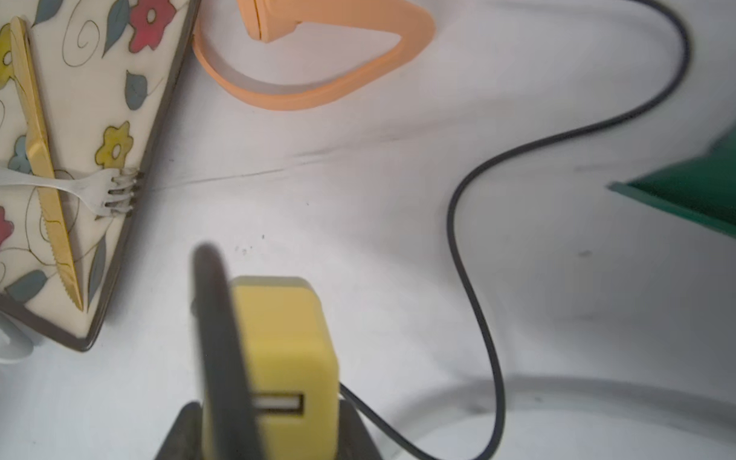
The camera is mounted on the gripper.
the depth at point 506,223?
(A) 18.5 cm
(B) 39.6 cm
A

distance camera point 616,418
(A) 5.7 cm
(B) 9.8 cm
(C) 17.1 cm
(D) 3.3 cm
C

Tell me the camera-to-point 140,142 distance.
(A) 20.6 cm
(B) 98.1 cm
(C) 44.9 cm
A

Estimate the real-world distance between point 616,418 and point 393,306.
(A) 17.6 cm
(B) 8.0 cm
B

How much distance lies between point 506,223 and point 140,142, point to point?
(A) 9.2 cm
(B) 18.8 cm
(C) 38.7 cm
B

